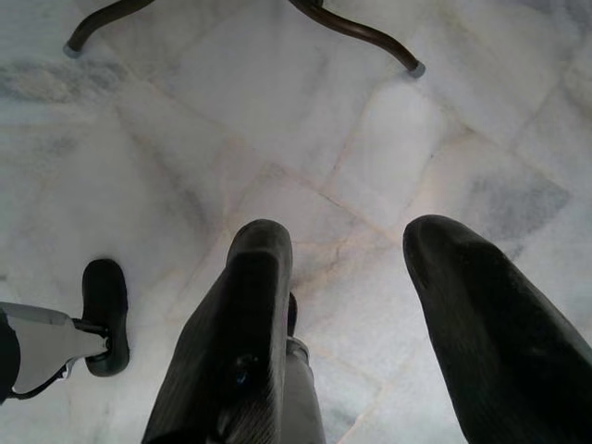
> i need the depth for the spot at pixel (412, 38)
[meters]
About 0.697 meters from the camera.
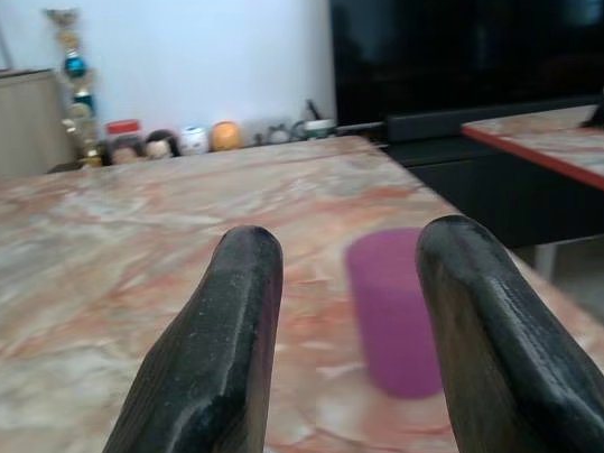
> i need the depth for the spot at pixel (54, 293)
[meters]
About 0.441 meters from the camera.
